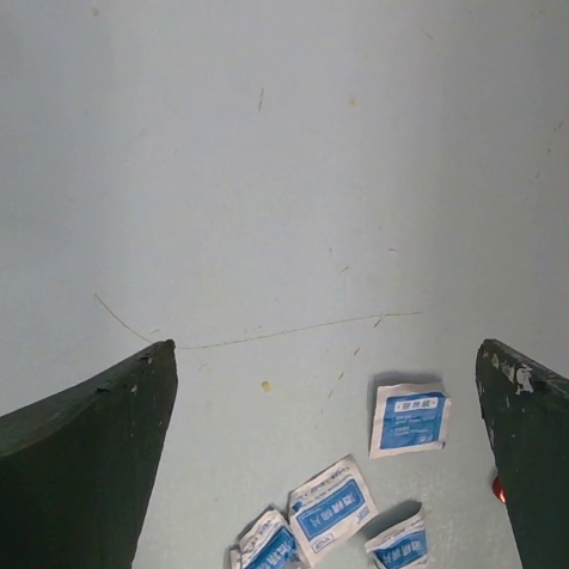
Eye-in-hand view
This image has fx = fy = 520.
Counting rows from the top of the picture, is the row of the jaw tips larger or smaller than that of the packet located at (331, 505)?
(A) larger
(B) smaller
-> B
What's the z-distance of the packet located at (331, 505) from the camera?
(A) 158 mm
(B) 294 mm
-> B
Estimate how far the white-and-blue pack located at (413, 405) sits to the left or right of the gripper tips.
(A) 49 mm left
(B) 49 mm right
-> B
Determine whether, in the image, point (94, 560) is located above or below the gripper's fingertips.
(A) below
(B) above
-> A
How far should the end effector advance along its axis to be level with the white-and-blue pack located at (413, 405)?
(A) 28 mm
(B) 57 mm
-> B
